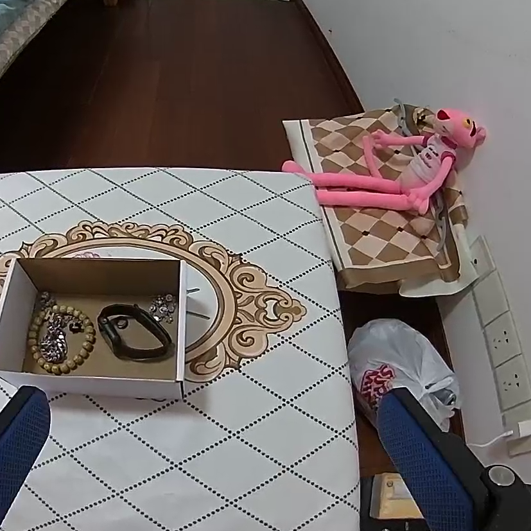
Teleop here, how wide is the black wristband at (142, 355) so I can set the jaws? Answer: 2.6 inches.
Tell me the distance from the camera to the cardboard box at (88, 285). Answer: 16.1 inches.
Could you figure out which of the pink plush toy at (363, 192) and the black wristband at (142, 355) is farther away? Answer: The pink plush toy.
If I drew a straight line from the black wristband at (142, 355) to the cardboard box at (88, 285), how long would it be? Answer: 3.8 inches.
